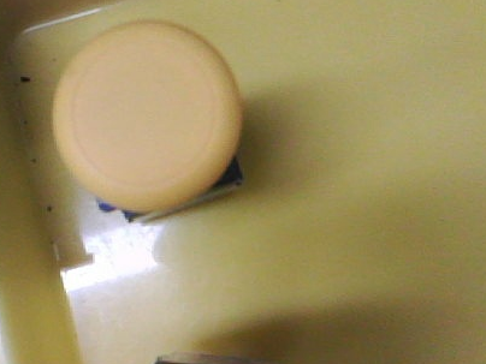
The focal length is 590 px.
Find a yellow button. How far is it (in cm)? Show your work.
Location: (148, 100)
Opposite edges: (62, 158), (231, 74)
Span in the image = √((231 - 62)² + (158 - 74)²) = 189 px
Physical span ≈ 4.0 cm
Distance = focal length · physical span / span in the image = 590 · 4.0 / 189 = 12.5 cm
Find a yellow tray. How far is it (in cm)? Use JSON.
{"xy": [381, 256], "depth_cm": 19.2}
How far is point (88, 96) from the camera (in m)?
0.123
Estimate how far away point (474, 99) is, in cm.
18.9
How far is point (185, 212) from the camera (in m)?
0.197
